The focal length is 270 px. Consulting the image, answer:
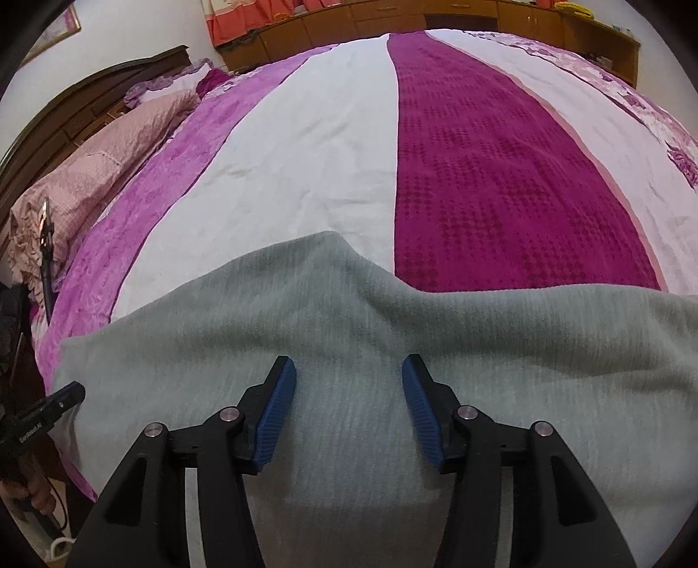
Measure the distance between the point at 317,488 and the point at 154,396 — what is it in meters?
0.12

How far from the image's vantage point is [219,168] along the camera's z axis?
11.28 inches

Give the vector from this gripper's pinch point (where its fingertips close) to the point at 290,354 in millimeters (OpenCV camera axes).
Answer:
(-28, -9, -12)

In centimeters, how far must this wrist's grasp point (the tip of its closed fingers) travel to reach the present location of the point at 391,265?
5.6

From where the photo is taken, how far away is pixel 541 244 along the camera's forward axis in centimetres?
11.7

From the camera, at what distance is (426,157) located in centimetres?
17.9

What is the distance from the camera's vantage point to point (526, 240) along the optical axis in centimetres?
12.1

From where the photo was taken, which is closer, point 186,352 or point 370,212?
point 186,352

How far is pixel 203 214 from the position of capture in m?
0.23

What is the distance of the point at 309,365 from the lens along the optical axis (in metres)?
0.11

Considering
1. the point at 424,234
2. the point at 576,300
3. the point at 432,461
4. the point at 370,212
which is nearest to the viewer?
the point at 432,461

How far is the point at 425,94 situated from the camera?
0.25 metres

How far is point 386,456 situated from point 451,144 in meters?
0.22

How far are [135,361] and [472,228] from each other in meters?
0.24

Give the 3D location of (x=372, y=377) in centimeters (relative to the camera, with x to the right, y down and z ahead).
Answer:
(1.0, 3.4, 10.7)

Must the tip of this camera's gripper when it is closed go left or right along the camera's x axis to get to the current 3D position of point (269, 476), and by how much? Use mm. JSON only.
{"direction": "left", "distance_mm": 36}

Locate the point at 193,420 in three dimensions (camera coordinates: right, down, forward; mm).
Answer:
(-81, 66, 110)

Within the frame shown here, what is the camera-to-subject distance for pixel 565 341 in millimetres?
83

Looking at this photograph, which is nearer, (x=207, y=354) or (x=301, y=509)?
(x=301, y=509)

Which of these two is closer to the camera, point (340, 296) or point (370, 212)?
point (340, 296)

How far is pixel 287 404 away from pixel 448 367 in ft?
0.22

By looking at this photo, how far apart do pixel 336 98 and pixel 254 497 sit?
0.43 metres

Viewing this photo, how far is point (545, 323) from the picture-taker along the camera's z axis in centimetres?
8.9

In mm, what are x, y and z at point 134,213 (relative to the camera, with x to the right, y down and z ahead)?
(-368, -138, 334)

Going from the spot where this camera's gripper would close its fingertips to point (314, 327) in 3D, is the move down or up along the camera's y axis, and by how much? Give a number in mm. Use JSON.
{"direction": "up", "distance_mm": 22}

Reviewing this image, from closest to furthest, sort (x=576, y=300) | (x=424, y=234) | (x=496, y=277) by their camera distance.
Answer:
1. (x=576, y=300)
2. (x=496, y=277)
3. (x=424, y=234)

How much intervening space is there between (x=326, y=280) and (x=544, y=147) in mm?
212
